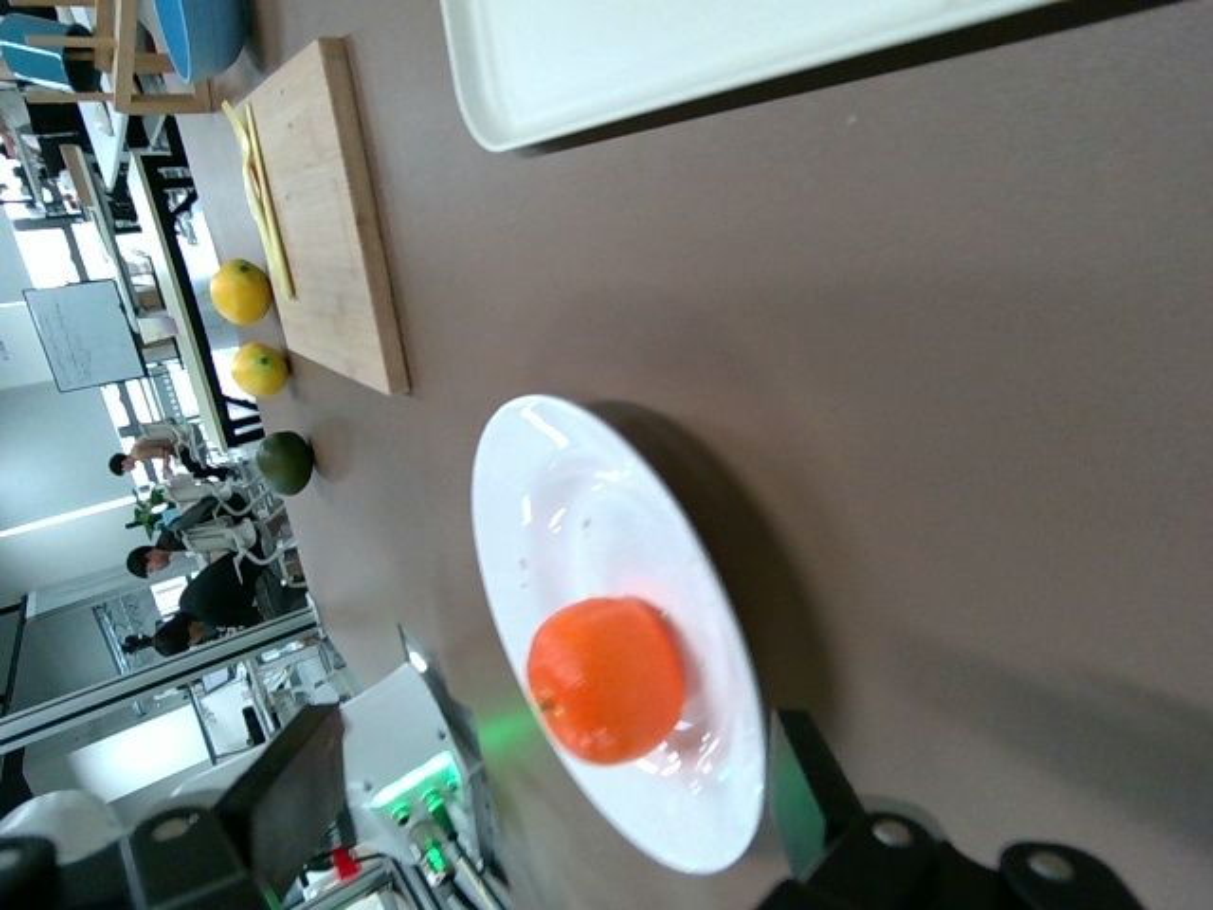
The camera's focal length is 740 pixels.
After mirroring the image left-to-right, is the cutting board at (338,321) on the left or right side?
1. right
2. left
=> 1
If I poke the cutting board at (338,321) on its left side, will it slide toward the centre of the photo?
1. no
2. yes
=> 2
